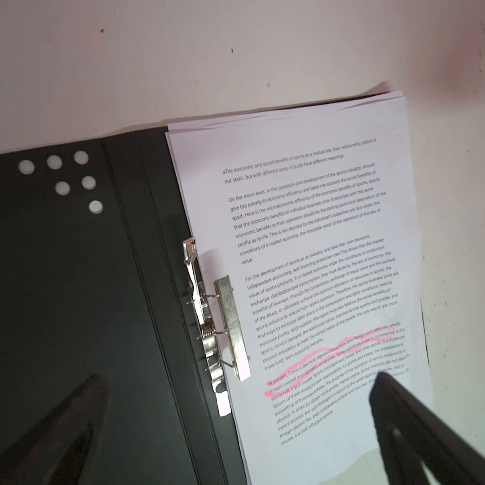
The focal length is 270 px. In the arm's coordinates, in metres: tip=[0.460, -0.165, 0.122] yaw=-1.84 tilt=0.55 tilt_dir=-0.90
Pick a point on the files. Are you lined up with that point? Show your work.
Files: pixel (306, 252)
Spot straight below the gripper: (180, 309)
Error right in the picture: about 0.106 m
Error up in the picture: about 0.036 m
Picture right, in the arm's axes = (cos(yaw), sin(yaw)) = (cos(-1.84), sin(-1.84)) = (-0.266, -0.964)
Picture up, in the arm's axes = (-sin(yaw), cos(yaw)) = (0.964, -0.266)
Move = error right * picture right + error up * picture up = 0.106 * (-0.266, -0.964) + 0.036 * (0.964, -0.266) = (0.007, -0.112) m
Target = tip + move = (0.460, -0.165) + (0.007, -0.112) = (0.467, -0.277) m
Distance to move = sqrt(0.007^2 + (-0.112)^2) = 0.112 m
Lined up (within 0.02 m)? 0.112 >= 0.02, so no
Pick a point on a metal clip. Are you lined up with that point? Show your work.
Metal clip: pixel (233, 330)
Spot straight below the gripper: (180, 309)
Error right in the picture: about 0.035 m
Error up in the picture: about -0.012 m
Picture right, in the arm's axes = (cos(yaw), sin(yaw)) = (cos(-1.84), sin(-1.84)) = (-0.266, -0.964)
Picture up, in the arm's axes = (-sin(yaw), cos(yaw)) = (0.964, -0.266)
Move = error right * picture right + error up * picture up = 0.035 * (-0.266, -0.964) + (-0.012) * (0.964, -0.266) = (-0.021, -0.031) m
Target = tip + move = (0.460, -0.165) + (-0.021, -0.031) = (0.439, -0.196) m
Distance to move = sqrt((-0.021)^2 + (-0.031)^2) = 0.037 m
Lined up (within 0.02 m)? 0.037 >= 0.02, so no
